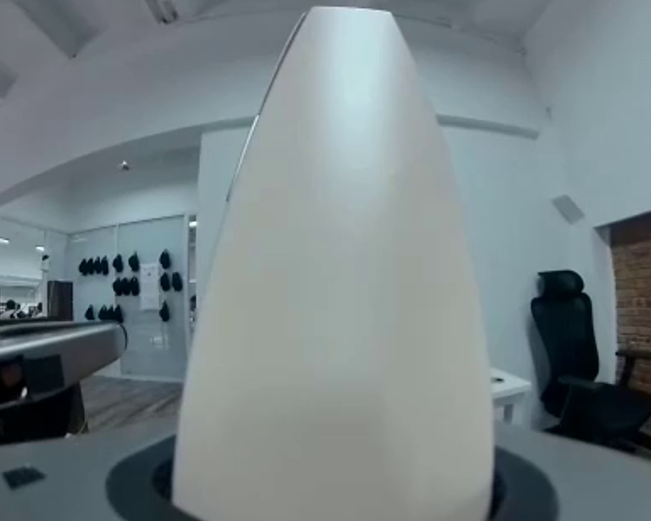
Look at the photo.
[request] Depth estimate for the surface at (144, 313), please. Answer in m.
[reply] 3.24 m
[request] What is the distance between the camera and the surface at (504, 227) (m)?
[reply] 1.39 m
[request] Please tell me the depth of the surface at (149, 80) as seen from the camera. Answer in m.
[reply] 1.49 m
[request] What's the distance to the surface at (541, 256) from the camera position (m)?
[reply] 1.37 m
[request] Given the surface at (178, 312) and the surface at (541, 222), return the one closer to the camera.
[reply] The surface at (541, 222)
